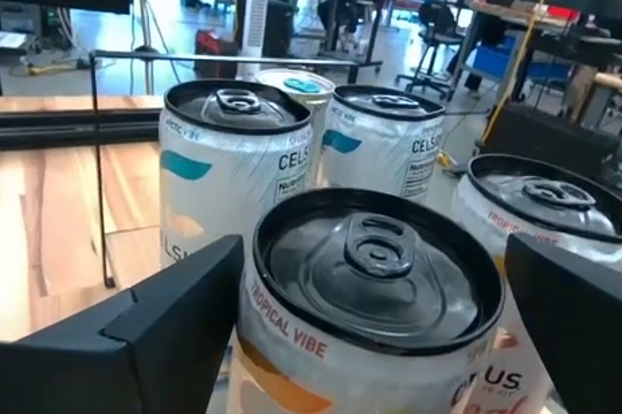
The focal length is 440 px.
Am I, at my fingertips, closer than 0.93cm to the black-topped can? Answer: No.
